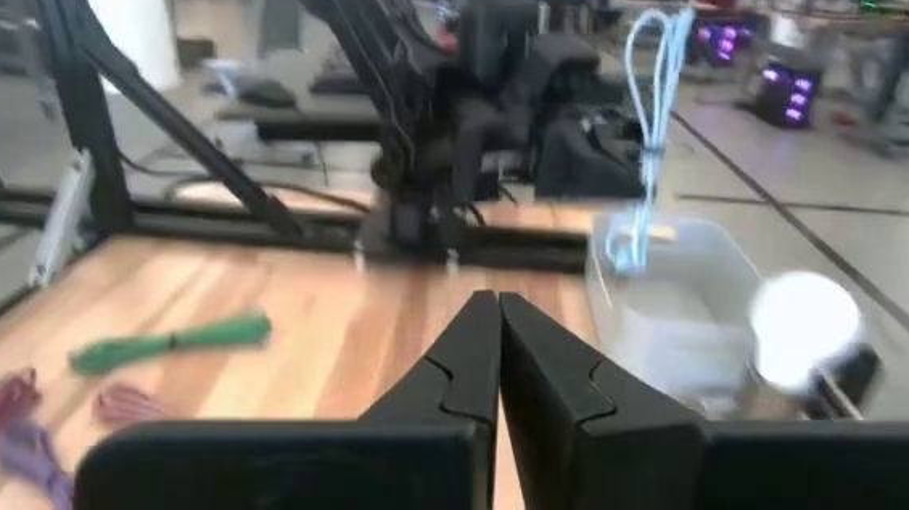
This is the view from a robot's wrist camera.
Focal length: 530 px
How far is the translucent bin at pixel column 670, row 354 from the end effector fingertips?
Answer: roughly 361 mm
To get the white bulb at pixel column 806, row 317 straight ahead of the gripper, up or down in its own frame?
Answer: down
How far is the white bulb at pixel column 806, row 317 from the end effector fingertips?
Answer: roughly 308 mm
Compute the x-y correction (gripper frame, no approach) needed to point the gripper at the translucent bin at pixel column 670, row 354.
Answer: 166 mm right / 189 mm down
